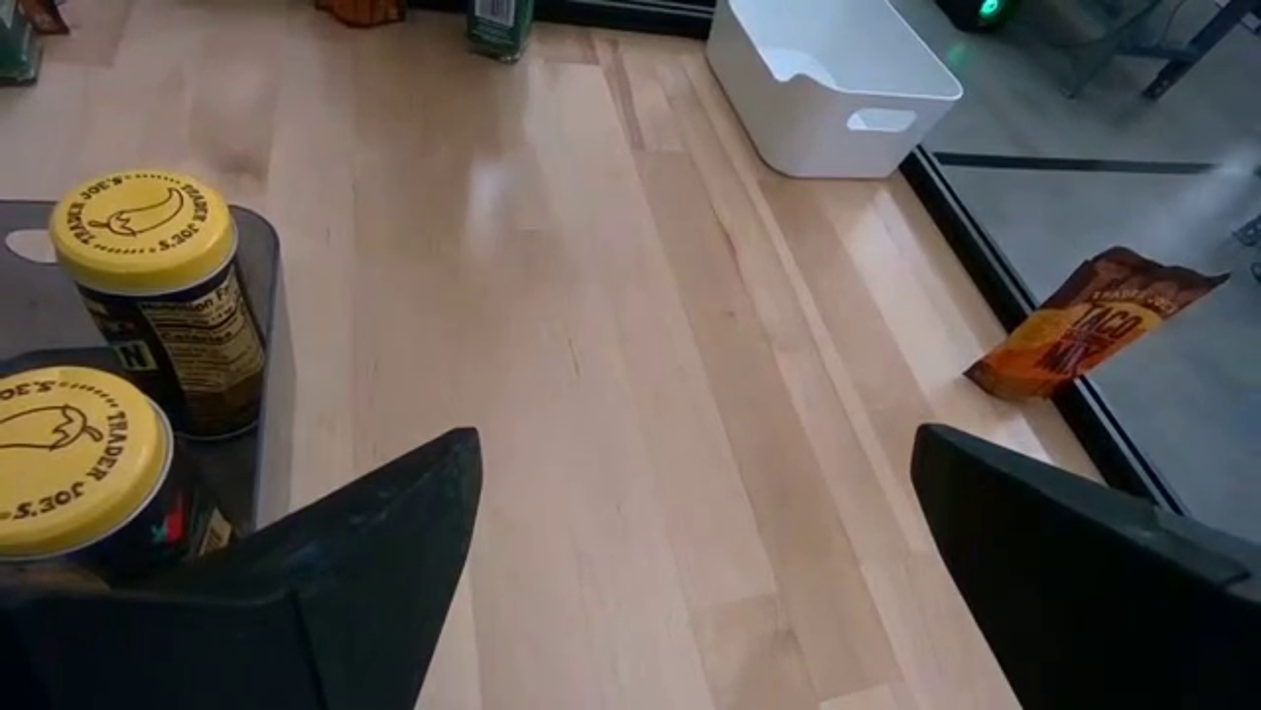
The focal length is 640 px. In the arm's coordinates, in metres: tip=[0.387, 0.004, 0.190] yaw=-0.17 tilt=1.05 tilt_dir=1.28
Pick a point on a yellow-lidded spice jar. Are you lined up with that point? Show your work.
Yellow-lidded spice jar: at (142, 229)
Spot straight below the gripper: (554, 691)
Error right in the image ≈ -0.153 m
Error up in the image ≈ 0.101 m
Image right, in the arm's axes = (cos(yaw), sin(yaw)) = (cos(-0.17), sin(-0.17)) = (0.986, -0.169)
Image up, in the arm's axes = (-sin(yaw), cos(yaw)) = (0.169, 0.986)
Move = error right × image right + error up × image up = -0.153 × (0.986, -0.169) + 0.101 × (0.169, 0.986) = (-0.134, 0.125) m
Target = tip + move = (0.387, 0.004) + (-0.134, 0.125) = (0.253, 0.129) m
Length of the move = √((-0.134)² + 0.125²) = 0.183 m
Lined up (within 0.02 m)? 0.183 ≥ 0.02, so no
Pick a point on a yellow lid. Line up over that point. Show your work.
Yellow lid: at (85, 430)
Spot straight below the gripper: (554, 691)
Error right in the image ≈ -0.138 m
Error up in the image ≈ 0.032 m
Image right, in the arm's axes = (cos(yaw), sin(yaw)) = (cos(-0.17), sin(-0.17)) = (0.986, -0.169)
Image up, in the arm's axes = (-sin(yaw), cos(yaw)) = (0.169, 0.986)
Move = error right × image right + error up × image up = -0.138 × (0.986, -0.169) + 0.032 × (0.169, 0.986) = (-0.131, 0.055) m
Target = tip + move = (0.387, 0.004) + (-0.131, 0.055) = (0.256, 0.059) m
Length of the move = √((-0.131)² + 0.055²) = 0.142 m
Lined up to begin with (within 0.02 m)? 0.142 ≥ 0.02, so no
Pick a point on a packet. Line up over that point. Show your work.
Packet: at (1124, 294)
Spot straight below the gripper: (554, 691)
Error right in the image ≈ 0.283 m
Error up in the image ≈ 0.185 m
Image right, in the arm's axes = (cos(yaw), sin(yaw)) = (cos(-0.17), sin(-0.17)) = (0.986, -0.169)
Image up, in the arm's axes = (-sin(yaw), cos(yaw)) = (0.169, 0.986)
Move = error right × image right + error up × image up = 0.283 × (0.986, -0.169) + 0.185 × (0.169, 0.986) = (0.310, 0.135) m
Target = tip + move = (0.387, 0.004) + (0.310, 0.135) = (0.697, 0.139) m
Length of the move = √(0.310² + 0.135²) = 0.338 m
Lined up to begin with (within 0.02 m)? 0.338 ≥ 0.02, so no
